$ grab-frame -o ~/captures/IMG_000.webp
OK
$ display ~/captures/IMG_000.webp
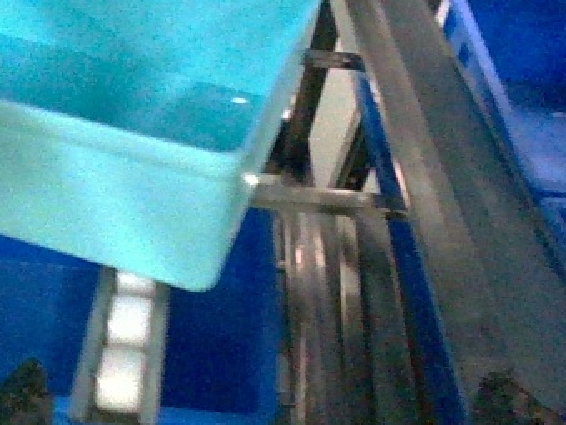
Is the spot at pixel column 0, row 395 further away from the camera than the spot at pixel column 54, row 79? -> no
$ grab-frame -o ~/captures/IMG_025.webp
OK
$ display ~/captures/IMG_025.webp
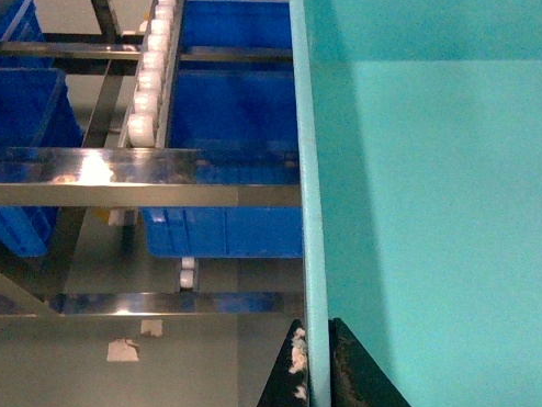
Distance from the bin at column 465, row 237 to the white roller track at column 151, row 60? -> approximately 0.405 m
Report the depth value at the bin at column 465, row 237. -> approximately 0.201 m
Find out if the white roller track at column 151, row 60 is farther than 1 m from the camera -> no
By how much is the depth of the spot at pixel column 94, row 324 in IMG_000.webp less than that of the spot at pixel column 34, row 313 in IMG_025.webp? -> 0.371 m
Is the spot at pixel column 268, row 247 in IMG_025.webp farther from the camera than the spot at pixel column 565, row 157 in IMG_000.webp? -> no
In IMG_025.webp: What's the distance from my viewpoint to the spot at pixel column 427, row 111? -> approximately 0.231 m
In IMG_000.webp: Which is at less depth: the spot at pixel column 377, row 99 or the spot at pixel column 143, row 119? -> the spot at pixel column 143, row 119
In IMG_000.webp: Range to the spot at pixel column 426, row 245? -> approximately 0.461 m
